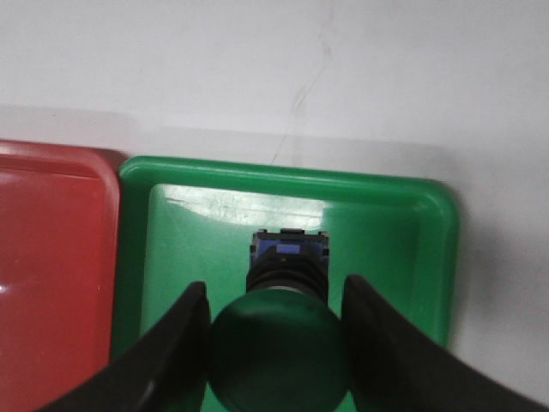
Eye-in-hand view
depth check: the surface at column 291, row 372 vs the surface at column 420, row 94, which is farther
A. the surface at column 291, row 372
B. the surface at column 420, row 94
B.

Estimate depth: the surface at column 141, row 43.
A. 34.2 cm
B. 22.7 cm
A.

Quick one: the surface at column 414, row 124 or the surface at column 91, row 190, which is farther out from the camera?
A. the surface at column 414, row 124
B. the surface at column 91, row 190
B.

How far from the camera would you say the surface at column 403, row 310 is?
A. 47.5 cm
B. 30.3 cm
B.

